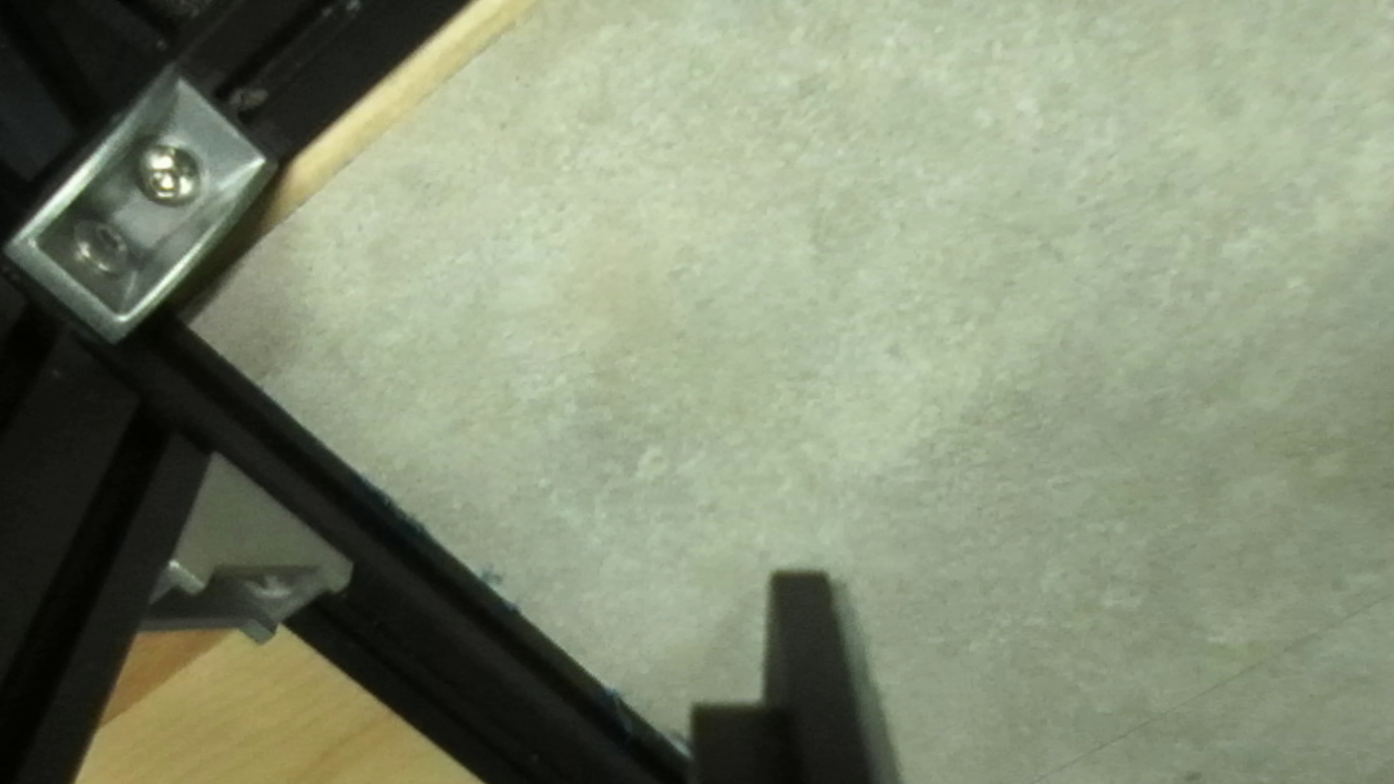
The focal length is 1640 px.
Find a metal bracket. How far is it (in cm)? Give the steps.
Position in the image: (163, 183)
Edge pixels: (59, 298), (227, 117)
Size in the image = √((227 − 59)² + (298 − 117)²) = 247 px
True size ≈ 3.4 cm
Distance from the camera = focal length × true size / size in the image = 1640 × 3.4 / 247 = 22.6 cm
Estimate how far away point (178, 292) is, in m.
0.239
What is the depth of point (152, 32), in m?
1.086
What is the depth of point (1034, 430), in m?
0.260
